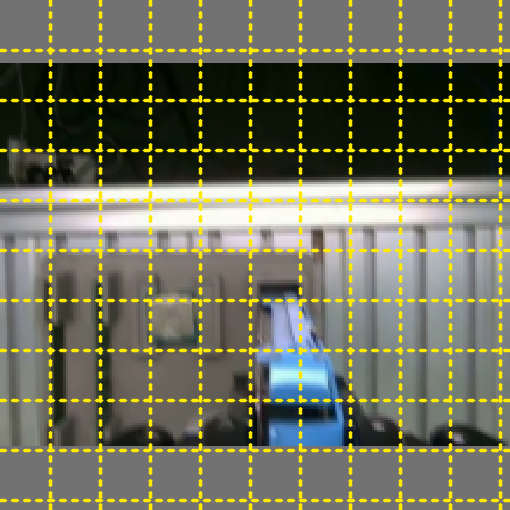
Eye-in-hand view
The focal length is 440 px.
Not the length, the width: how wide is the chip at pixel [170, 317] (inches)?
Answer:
The estimated width of the chip at pixel [170, 317] is 1.3 in.
